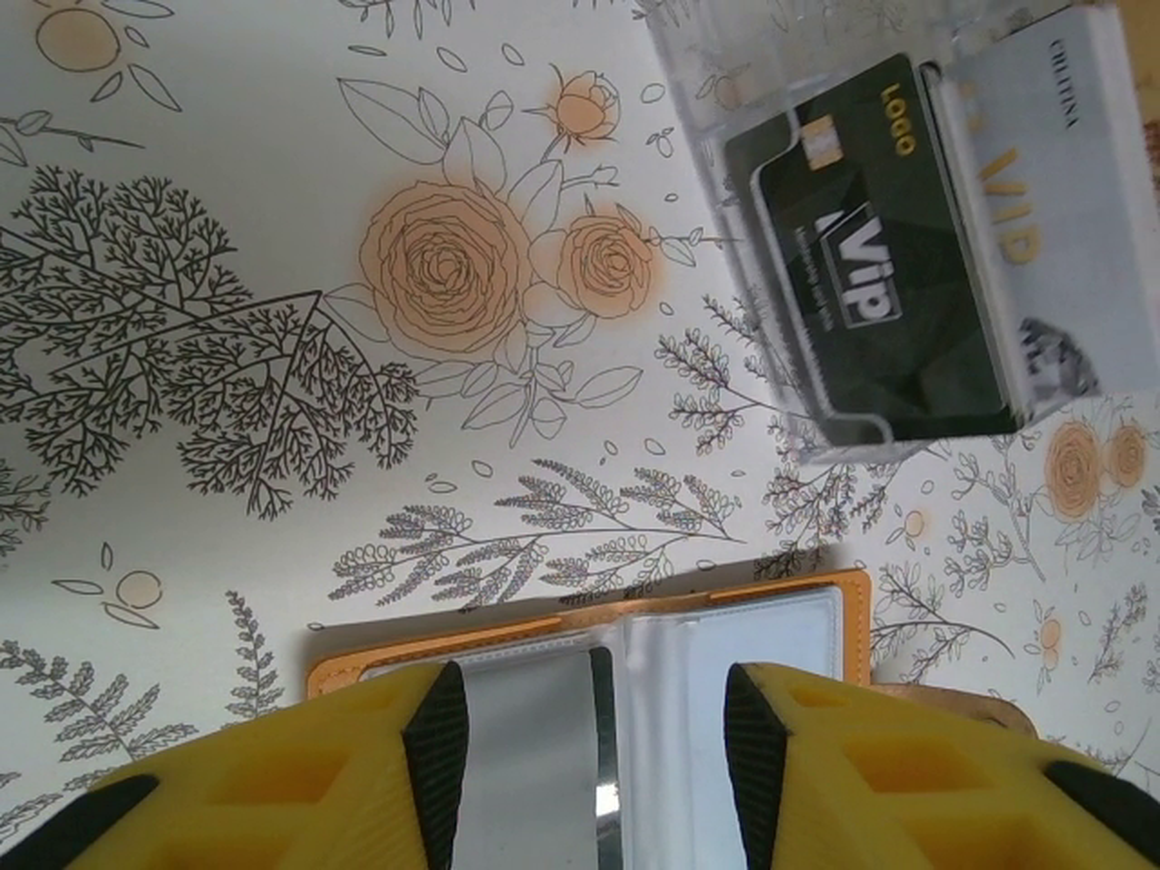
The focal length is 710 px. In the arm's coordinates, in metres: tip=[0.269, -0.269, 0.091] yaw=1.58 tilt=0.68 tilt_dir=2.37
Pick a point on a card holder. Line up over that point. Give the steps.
Card holder: pixel (524, 638)
Going straight down, the gripper lands at: (433, 594)
Gap right in the image ≈ 0.020 m
Gap up in the image ≈ -0.011 m
Image right, in the arm's axes = (cos(yaw), sin(yaw)) = (cos(1.58), sin(1.58)) = (-0.009, 1.000)
Image up, in the arm's axes = (-sin(yaw), cos(yaw)) = (-1.000, -0.009)
Move = gap right × image right + gap up × image up = 0.020 × (-0.009, 1.000) + (-0.011) × (-1.000, -0.009) = (0.011, 0.020) m
Target = tip + move = (0.269, -0.269) + (0.011, 0.020) = (0.280, -0.249) m
Distance to move = √(0.011² + 0.020²) = 0.023 m
Already lined up (within 0.02 m)? 0.023 ≥ 0.02, so no
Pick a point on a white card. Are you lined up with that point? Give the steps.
White card: pixel (1043, 183)
Going straight down, the gripper lands at: (433, 594)
Gap right in the image ≈ 0.127 m
Gap up in the image ≈ 0.093 m
Image right, in the arm's axes = (cos(yaw), sin(yaw)) = (cos(1.58), sin(1.58)) = (-0.009, 1.000)
Image up, in the arm's axes = (-sin(yaw), cos(yaw)) = (-1.000, -0.009)
Move = gap right × image right + gap up × image up = 0.127 × (-0.009, 1.000) + 0.093 × (-1.000, -0.009) = (-0.094, 0.126) m
Target = tip + move = (0.269, -0.269) + (-0.094, 0.126) = (0.175, -0.143) m
Distance to move = √((-0.094)² + 0.126²) = 0.157 m
Lined up (within 0.02 m)? 0.157 ≥ 0.02, so no
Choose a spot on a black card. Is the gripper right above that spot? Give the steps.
Black card: pixel (889, 289)
Going straight down, the gripper lands at: (433, 594)
Gap right in the image ≈ 0.107 m
Gap up in the image ≈ 0.071 m
Image right, in the arm's axes = (cos(yaw), sin(yaw)) = (cos(1.58), sin(1.58)) = (-0.009, 1.000)
Image up, in the arm's axes = (-sin(yaw), cos(yaw)) = (-1.000, -0.009)
Move = gap right × image right + gap up × image up = 0.107 × (-0.009, 1.000) + 0.071 × (-1.000, -0.009) = (-0.072, 0.106) m
Target = tip + move = (0.269, -0.269) + (-0.072, 0.106) = (0.197, -0.163) m
Distance to move = √((-0.072)² + 0.106²) = 0.128 m
Lined up (within 0.02 m)? 0.128 ≥ 0.02, so no
